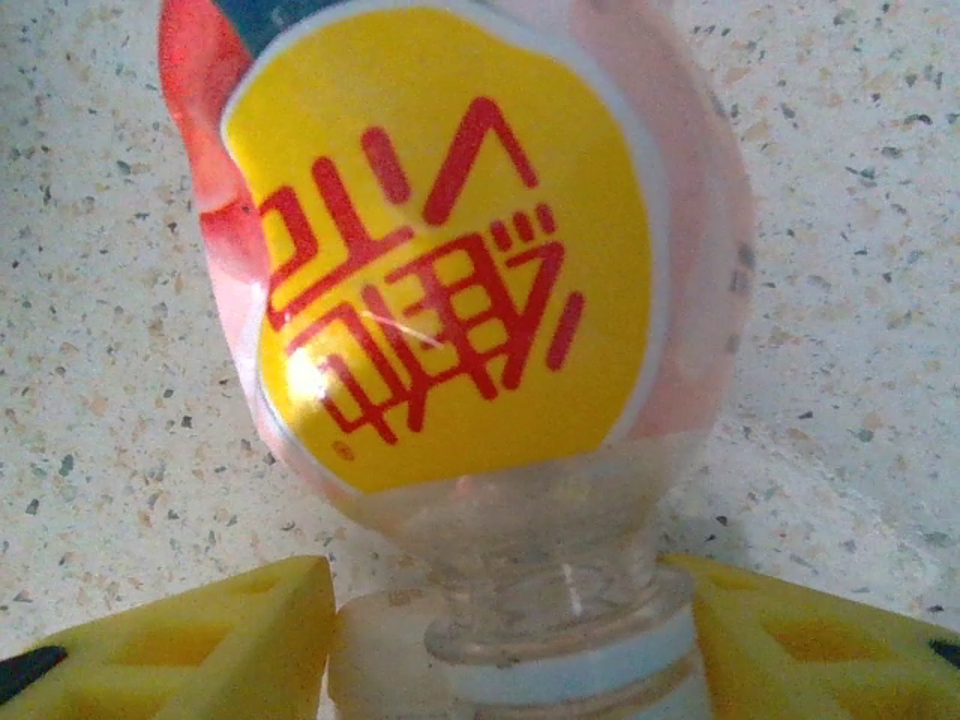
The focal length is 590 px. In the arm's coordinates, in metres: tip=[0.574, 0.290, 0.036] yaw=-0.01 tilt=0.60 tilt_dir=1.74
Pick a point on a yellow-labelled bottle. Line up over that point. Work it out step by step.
Yellow-labelled bottle: pixel (450, 285)
Going straight down, the gripper lands at: (491, 584)
Error right in the picture ~ 0.003 m
Error up in the picture ~ 0.035 m
Picture right, in the arm's axes = (cos(yaw), sin(yaw)) = (cos(-0.01), sin(-0.01)) = (1.000, -0.010)
Picture up, in the arm's axes = (-sin(yaw), cos(yaw)) = (0.010, 1.000)
Move = error right * picture right + error up * picture up = 0.003 * (1.000, -0.010) + 0.035 * (0.010, 1.000) = (0.003, 0.035) m
Goal = tip + move = (0.574, 0.290) + (0.003, 0.035) = (0.577, 0.325) m
Length of the move = sqrt(0.003**2 + 0.035**2) = 0.035 m
Lined up to begin with (within 0.02 m)? 0.035 >= 0.02, so no
